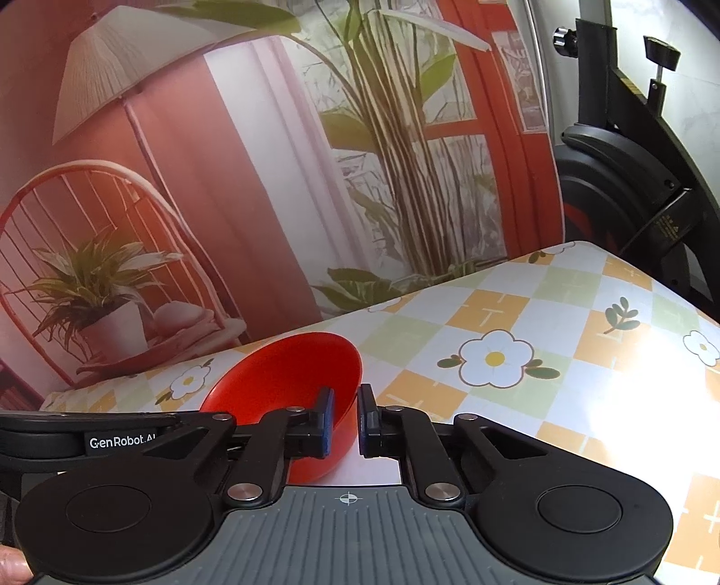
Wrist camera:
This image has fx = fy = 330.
(1) Let me know the depth of the surface at (539, 390).
Solution: Approx. 0.187 m
(2) depth of the surface at (454, 450)
Solution: Approx. 0.084 m
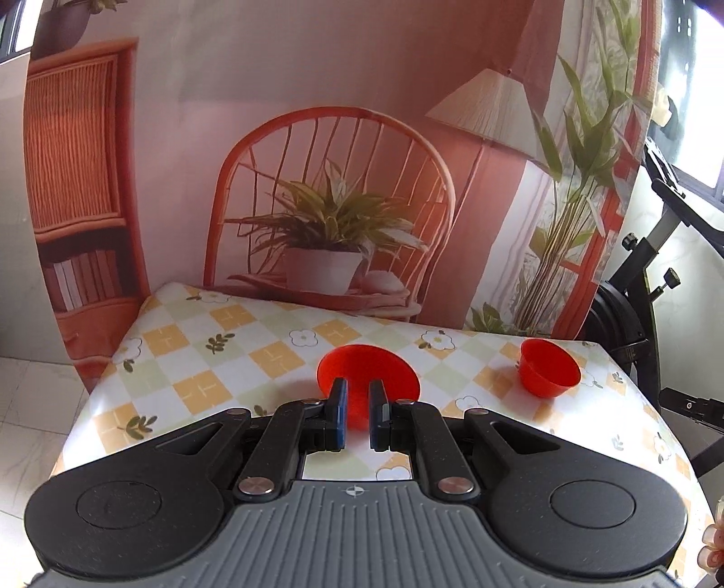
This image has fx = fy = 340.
(3) Let me know the depth of the surface at (413, 293).
Solution: Approx. 0.676 m
(4) depth of the surface at (565, 126)
Solution: Approx. 0.492 m
